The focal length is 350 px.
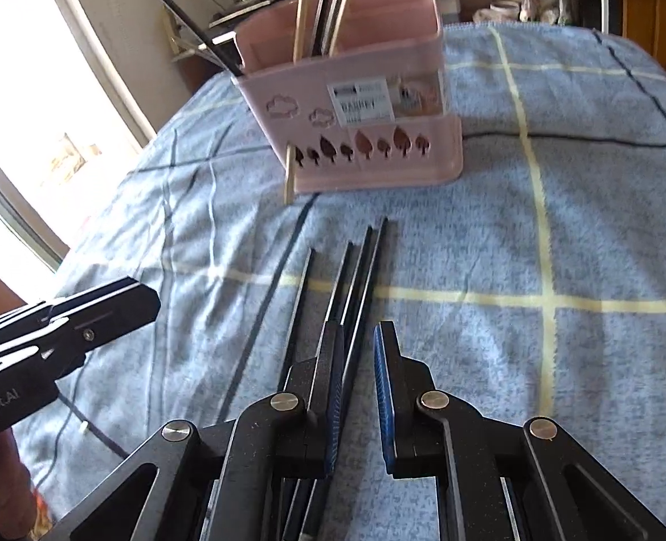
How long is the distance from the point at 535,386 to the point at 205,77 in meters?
1.799

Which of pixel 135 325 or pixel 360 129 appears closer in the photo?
pixel 135 325

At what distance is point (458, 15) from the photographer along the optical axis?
1.102 meters

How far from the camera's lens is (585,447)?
11.5 cm

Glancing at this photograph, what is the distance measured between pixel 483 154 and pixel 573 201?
0.083 meters

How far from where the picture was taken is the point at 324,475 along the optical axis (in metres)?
0.069

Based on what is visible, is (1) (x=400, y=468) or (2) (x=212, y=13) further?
(2) (x=212, y=13)

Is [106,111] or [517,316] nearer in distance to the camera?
[517,316]

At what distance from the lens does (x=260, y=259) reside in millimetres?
253

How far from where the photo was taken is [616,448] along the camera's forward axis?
107 mm

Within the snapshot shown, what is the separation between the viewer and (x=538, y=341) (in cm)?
15.3

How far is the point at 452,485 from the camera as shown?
5.4cm

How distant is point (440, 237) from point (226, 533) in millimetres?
201

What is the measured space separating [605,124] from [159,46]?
1645mm

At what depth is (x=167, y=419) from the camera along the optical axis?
0.199 m

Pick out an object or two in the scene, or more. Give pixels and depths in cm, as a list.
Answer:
- table (615, 233): 16.4 cm

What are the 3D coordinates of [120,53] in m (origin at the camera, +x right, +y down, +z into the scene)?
(-0.897, -0.862, 1.037)

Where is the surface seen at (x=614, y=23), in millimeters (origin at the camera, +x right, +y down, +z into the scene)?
(1004, -874, 701)
